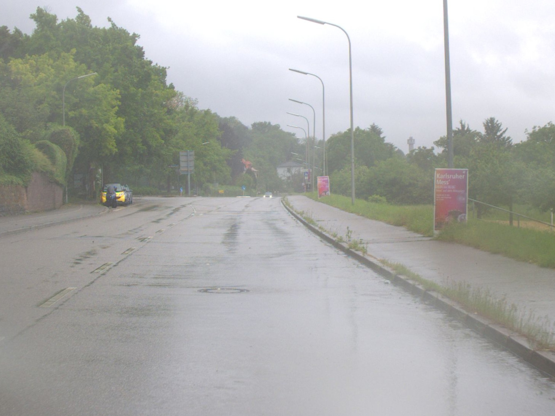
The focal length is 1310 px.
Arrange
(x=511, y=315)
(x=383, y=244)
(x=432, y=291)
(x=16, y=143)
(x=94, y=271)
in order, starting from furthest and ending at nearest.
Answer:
(x=16, y=143), (x=383, y=244), (x=94, y=271), (x=432, y=291), (x=511, y=315)

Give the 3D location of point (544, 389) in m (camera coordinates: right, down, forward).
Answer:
(2.02, 1.36, 9.97)

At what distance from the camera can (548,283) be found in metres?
17.5

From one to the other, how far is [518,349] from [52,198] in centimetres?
5271

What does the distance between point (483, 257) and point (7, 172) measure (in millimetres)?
35790

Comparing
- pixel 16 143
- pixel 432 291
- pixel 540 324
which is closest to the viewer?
pixel 540 324

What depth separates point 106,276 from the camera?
2112cm

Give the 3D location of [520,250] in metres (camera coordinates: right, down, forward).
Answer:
(4.29, 0.74, 23.24)

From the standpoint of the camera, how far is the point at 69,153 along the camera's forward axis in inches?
2782

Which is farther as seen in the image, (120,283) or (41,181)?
(41,181)

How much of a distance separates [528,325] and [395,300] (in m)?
5.22

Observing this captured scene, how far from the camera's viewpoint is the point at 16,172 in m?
57.1

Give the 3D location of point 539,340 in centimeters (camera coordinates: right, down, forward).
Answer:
(233, 117, 1172)

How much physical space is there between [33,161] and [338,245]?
29263 millimetres

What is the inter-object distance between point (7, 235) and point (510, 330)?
24.9 meters

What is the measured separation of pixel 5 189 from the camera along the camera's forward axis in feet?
170

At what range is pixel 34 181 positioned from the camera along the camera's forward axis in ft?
190

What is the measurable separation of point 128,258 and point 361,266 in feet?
16.4

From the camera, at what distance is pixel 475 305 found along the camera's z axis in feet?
48.5

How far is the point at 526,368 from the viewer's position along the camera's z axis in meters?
11.1

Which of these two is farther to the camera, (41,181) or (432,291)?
(41,181)

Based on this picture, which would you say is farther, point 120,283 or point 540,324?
point 120,283

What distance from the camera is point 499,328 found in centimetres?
1294
